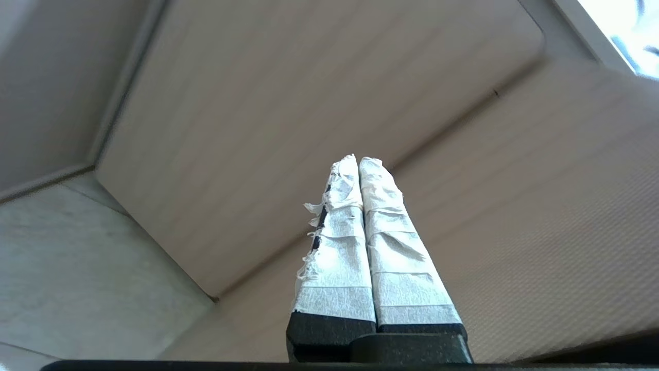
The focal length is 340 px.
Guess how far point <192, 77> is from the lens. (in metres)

Point <192, 77> sits about 0.540 metres away.

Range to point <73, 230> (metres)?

It's roughly 0.739 metres from the lens.

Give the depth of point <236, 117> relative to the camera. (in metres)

Roughly 0.547 metres from the viewpoint.

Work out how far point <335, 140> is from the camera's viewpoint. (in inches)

Somewhere near 19.6 inches.

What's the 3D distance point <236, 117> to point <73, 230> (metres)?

About 0.503 metres apart.

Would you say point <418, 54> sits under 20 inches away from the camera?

Yes.

